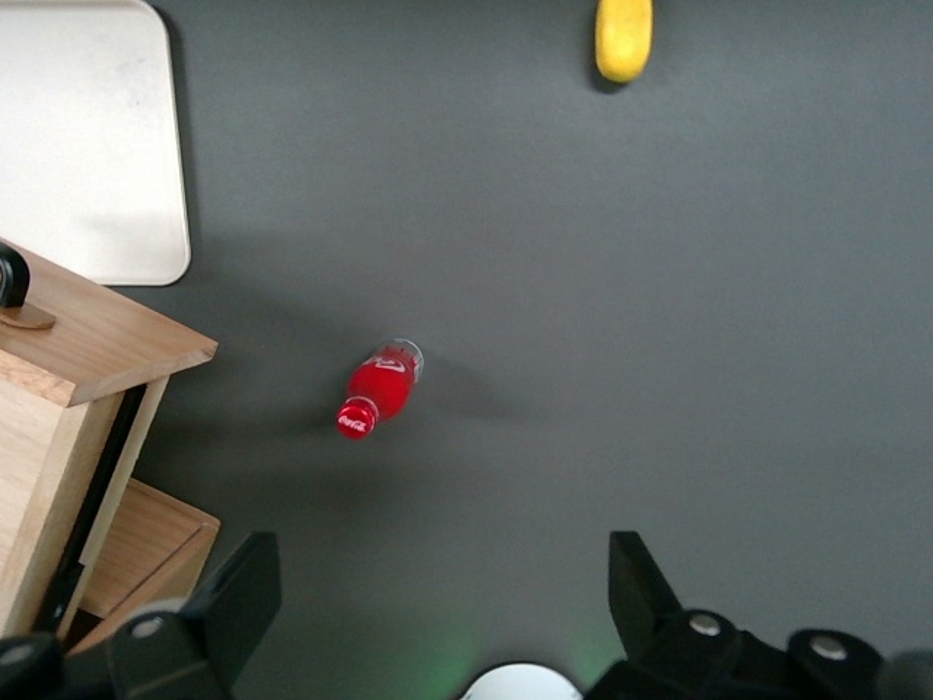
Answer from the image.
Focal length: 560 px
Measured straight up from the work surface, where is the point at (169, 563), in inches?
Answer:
3.5
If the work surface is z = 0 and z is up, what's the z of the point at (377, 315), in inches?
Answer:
0.0
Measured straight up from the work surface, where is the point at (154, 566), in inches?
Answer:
4.1
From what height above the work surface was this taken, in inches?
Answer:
22.9
